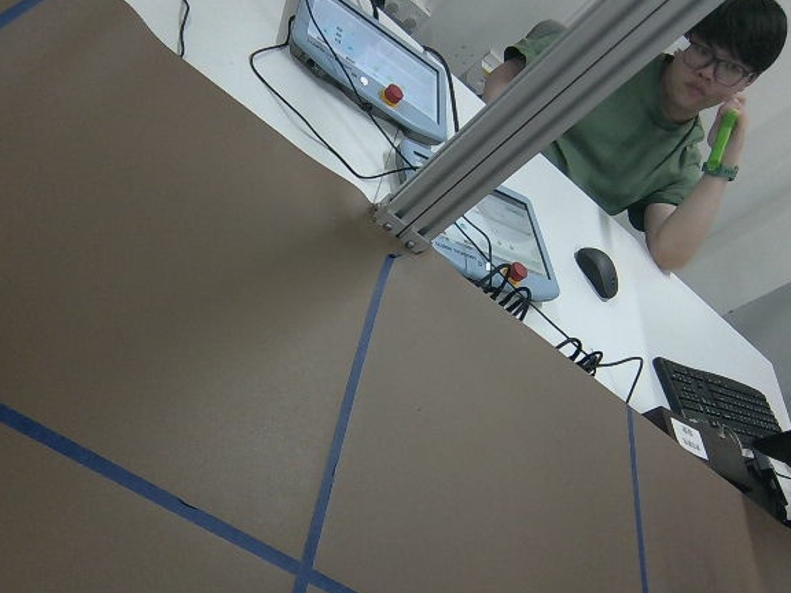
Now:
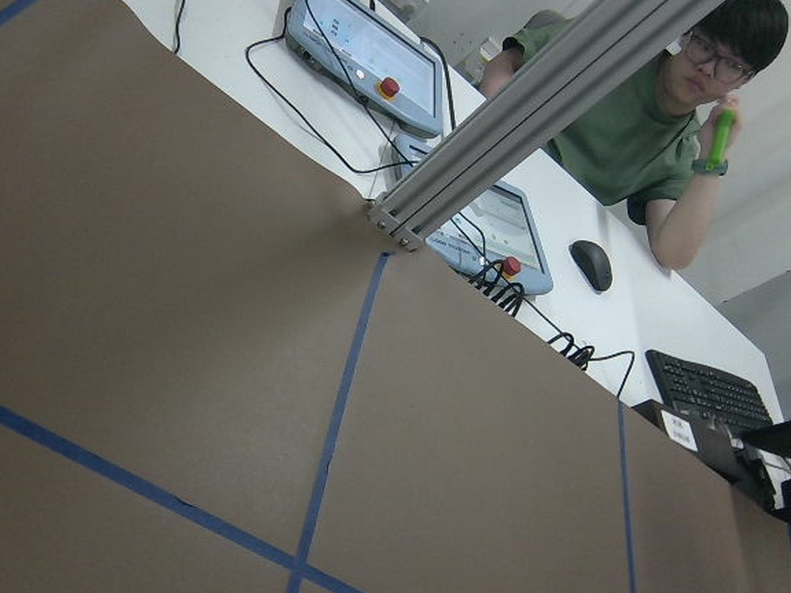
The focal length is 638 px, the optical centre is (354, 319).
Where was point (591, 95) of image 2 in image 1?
[599, 93]
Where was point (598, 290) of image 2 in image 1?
[604, 297]
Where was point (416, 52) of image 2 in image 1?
[420, 60]
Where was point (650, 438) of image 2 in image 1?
[660, 445]
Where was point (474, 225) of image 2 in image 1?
[480, 231]
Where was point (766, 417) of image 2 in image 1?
[776, 426]
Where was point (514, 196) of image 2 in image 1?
[519, 203]
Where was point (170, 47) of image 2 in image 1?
[176, 51]
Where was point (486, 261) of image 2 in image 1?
[492, 266]
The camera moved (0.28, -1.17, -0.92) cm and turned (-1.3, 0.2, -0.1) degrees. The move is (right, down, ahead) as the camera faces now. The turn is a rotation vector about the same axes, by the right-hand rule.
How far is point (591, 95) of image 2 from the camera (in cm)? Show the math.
Same point in image 1: (599, 93)
Lens distortion: small
Corrected for the turn = (599, 93) rotated by (1.3, -0.2, 0.1) degrees = (599, 77)
Parallax in y = 77 − 95 = -18 px
Pixels from centre = 77 − 319 = -242 px
Depth = (focal length × move down − pixels from centre × move ahead) / parallax = (638 × (-1.17) − (-242) × (-0.92)) / (-18) = (-746.46 − 222.64) / (-18) = -969.1 / (-18) = 53.8 cm
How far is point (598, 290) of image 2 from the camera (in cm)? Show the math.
Same point in image 1: (604, 297)
Lens distortion: small
Corrected for the turn = (604, 297) rotated by (1.3, -0.2, 0.1) degrees = (602, 283)
Parallax in y = 283 − 290 = -7 px, too small to triangulate
Depth by eye ≈ 120.2 cm
